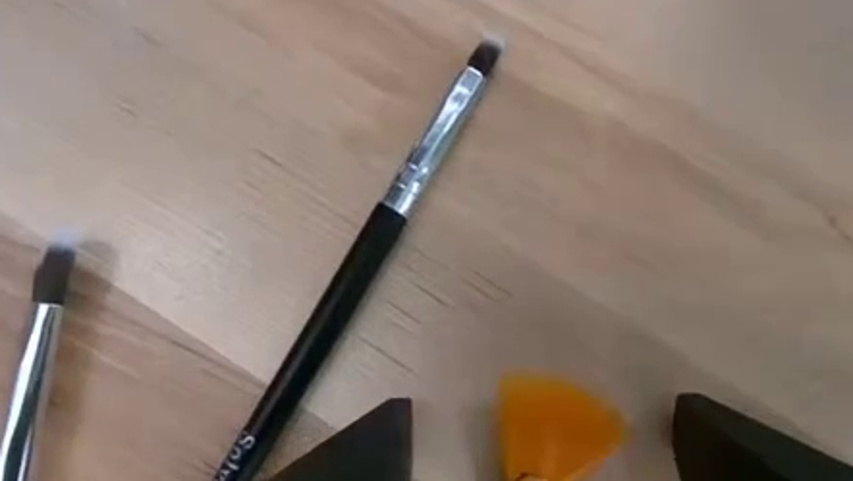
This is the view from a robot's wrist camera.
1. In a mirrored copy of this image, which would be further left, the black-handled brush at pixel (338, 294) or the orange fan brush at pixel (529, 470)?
The orange fan brush
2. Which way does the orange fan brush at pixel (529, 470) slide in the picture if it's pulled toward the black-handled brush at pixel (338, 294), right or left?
Left
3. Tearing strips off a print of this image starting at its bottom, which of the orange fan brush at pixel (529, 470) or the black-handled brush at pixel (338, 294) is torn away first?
The orange fan brush
